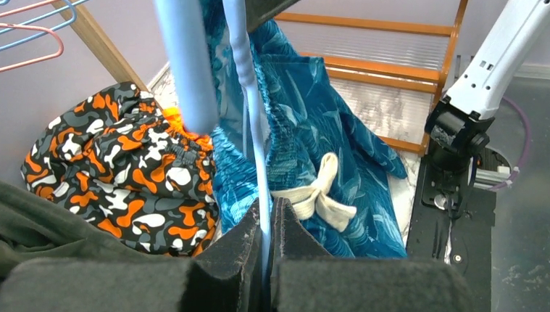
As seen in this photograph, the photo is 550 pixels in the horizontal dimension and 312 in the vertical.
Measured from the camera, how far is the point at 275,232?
98mm

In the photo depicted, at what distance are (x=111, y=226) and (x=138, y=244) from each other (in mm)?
75

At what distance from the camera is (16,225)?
27.1 centimetres

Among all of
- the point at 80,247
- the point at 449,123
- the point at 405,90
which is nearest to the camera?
the point at 80,247

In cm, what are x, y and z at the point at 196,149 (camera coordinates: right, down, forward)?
(-13.3, -1.1, 53.7)

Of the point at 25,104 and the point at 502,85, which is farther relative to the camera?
the point at 25,104

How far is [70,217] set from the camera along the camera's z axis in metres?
0.317

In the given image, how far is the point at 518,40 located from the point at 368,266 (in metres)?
0.482

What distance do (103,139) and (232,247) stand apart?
1.875ft

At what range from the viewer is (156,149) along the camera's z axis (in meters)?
0.545

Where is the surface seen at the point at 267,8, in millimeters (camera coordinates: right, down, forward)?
(-4, -87, 188)

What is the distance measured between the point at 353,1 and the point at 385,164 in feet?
1.196

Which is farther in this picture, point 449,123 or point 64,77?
point 64,77

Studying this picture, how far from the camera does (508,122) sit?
594mm

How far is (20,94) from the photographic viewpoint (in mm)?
631

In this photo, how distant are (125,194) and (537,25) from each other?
658 mm

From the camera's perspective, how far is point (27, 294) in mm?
32

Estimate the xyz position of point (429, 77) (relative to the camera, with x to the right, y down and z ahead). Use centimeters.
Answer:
(24.7, -12.6, 49.2)

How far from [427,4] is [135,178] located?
63.3cm

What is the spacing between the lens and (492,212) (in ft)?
1.622

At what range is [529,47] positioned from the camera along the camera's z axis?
386 mm

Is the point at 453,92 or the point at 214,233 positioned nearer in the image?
the point at 453,92

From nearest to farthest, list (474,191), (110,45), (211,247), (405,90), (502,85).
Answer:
(211,247)
(502,85)
(474,191)
(110,45)
(405,90)
